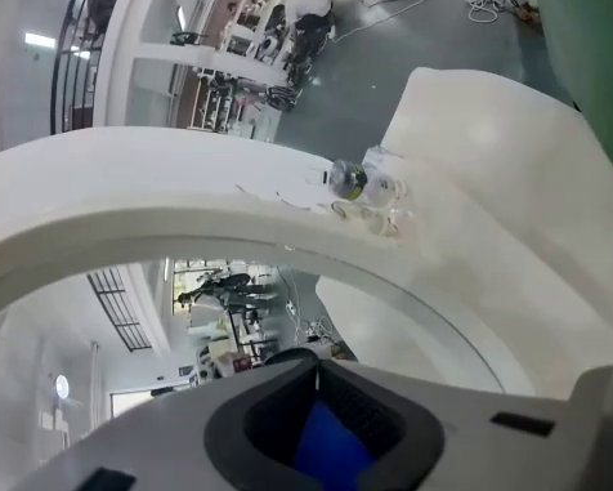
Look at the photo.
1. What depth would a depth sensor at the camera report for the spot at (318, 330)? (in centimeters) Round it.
Roughly 220 cm.
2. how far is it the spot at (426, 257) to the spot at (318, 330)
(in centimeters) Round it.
My estimate is 213 cm.
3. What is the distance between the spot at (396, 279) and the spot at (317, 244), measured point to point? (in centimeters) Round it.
Just about 11 cm.
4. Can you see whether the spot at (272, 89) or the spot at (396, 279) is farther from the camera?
The spot at (272, 89), it's more distant.
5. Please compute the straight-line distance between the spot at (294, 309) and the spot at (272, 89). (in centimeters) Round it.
I get 328 cm.
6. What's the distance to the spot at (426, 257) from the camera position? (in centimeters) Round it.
Roughly 33 cm from the viewpoint.
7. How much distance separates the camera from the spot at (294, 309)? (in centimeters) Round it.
278 cm, roughly.
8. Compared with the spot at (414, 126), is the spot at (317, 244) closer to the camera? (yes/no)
yes
